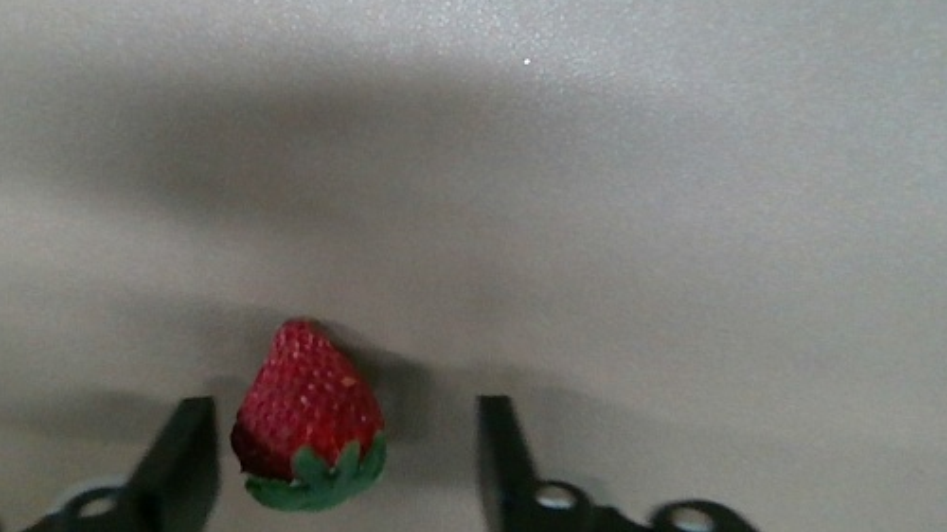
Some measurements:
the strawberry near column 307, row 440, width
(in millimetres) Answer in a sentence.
The strawberry near column 307, row 440 measures 29 millimetres across.

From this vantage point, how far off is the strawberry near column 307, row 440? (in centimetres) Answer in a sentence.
The z-distance from the camera to the strawberry near column 307, row 440 is 14.1 centimetres.

